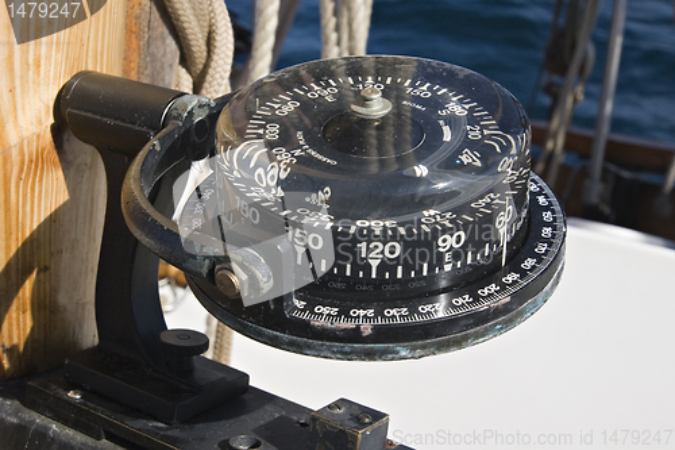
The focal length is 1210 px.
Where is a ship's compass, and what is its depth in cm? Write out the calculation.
Location: (354, 207)
Edge pixels: (123, 191), (564, 231)
Apparent size = sqrt((564 - 123)**2 + (231 - 191)**2) = 443 px
True size ~ 17.9 cm
Depth = focal length * true size / apparent size = 1210 * 17.9 / 443 = 48.9 cm
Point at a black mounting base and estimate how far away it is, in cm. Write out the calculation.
Location: (155, 384)
Edge pixels: (66, 372), (243, 392)
Apparent size = sqrt((243 - 66)**2 + (392 - 372)**2) = 178 px
True size ~ 8.7 cm
Depth = focal length * true size / apparent size = 1210 * 8.7 / 178 = 59.1 cm
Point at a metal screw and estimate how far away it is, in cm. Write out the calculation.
Location: (371, 104)
Edge pixels: (353, 104), (390, 104)
Apparent size = 390 - 353 = 37 px
True size ~ 1.5 cm
Depth = focal length * true size / apparent size = 1210 * 1.5 / 37 = 49.1 cm
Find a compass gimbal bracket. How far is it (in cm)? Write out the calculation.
Location: (132, 264)
Edge pixels: (127, 80), (162, 420)
Apparent size = sqrt((162 - 127)**2 + (420 - 80)**2) = 342 px
True size ~ 16.5 cm
Depth = focal length * true size / apparent size = 1210 * 16.5 / 342 = 58.4 cm
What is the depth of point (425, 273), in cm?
48.7
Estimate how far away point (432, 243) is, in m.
0.48
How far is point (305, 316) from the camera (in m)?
0.48
